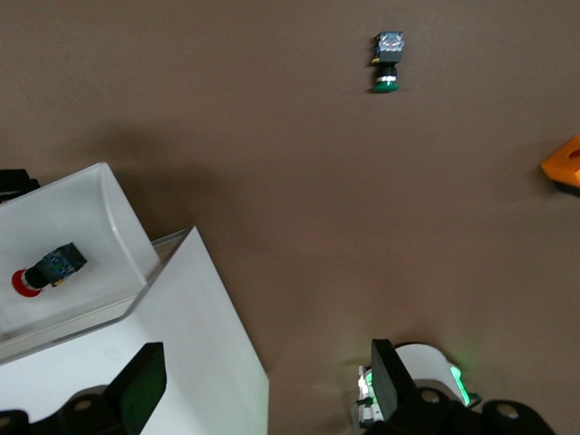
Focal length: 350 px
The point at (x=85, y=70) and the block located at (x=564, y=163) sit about seventy-five centimetres from each other.
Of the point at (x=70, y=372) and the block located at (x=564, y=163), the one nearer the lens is the point at (x=70, y=372).
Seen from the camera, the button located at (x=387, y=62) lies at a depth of fifty-one centimetres.
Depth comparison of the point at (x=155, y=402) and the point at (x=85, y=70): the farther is the point at (x=85, y=70).
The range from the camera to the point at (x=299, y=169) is fifty-eight centimetres.
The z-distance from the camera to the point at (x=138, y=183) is fifty-eight centimetres.
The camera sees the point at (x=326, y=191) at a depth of fifty-nine centimetres.
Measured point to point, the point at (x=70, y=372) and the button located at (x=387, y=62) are fifty-five centimetres apart.
